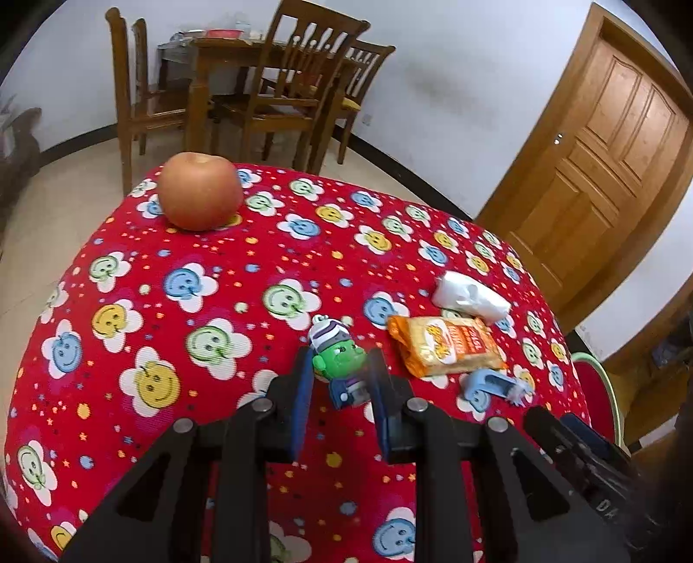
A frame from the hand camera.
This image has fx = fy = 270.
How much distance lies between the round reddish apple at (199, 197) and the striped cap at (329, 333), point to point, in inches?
5.7 inches

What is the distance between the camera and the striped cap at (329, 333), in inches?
4.7 inches

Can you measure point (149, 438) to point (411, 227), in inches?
12.2 inches

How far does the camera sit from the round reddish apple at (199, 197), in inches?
6.8 inches

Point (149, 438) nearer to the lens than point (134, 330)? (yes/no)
yes

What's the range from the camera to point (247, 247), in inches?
7.9 inches

